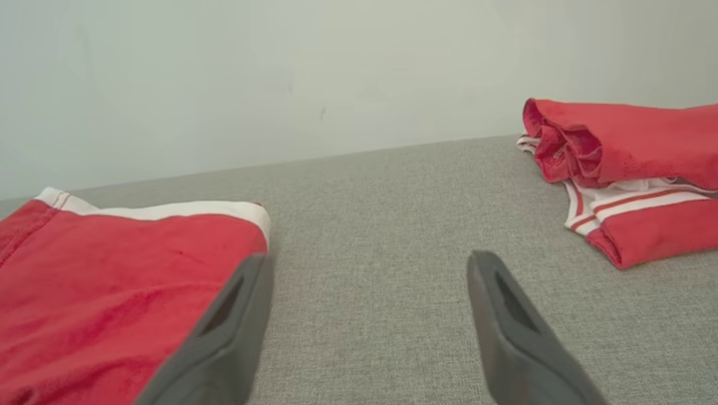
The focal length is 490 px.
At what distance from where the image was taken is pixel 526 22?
1.901 ft

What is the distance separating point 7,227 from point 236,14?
1.319ft

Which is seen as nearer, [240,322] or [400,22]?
[240,322]

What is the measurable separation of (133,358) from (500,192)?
0.255 m

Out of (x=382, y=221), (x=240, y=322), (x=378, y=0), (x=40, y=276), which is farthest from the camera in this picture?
(x=378, y=0)

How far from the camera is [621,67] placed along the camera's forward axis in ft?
1.933

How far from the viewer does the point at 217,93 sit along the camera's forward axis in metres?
0.648

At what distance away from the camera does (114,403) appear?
0.179 metres

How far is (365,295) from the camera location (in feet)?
0.866

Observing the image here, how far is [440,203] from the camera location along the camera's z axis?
343 mm

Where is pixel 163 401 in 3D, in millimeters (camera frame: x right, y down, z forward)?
(-29, 30, 72)

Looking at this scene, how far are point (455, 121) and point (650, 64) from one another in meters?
0.241

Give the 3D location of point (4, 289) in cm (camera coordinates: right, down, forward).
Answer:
(-17.6, 4.3, 24.6)

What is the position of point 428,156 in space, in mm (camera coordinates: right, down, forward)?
(63, -41, 444)

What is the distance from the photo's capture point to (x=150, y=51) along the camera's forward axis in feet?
2.081

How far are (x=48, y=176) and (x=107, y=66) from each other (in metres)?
0.193

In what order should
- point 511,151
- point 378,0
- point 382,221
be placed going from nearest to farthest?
point 382,221, point 511,151, point 378,0

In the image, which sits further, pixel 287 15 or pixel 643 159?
pixel 287 15

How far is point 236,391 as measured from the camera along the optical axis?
3.35 inches

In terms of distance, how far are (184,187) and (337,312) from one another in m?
0.246

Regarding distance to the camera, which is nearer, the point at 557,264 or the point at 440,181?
the point at 557,264

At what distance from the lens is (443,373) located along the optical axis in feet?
0.693

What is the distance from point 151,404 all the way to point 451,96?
1.948 feet
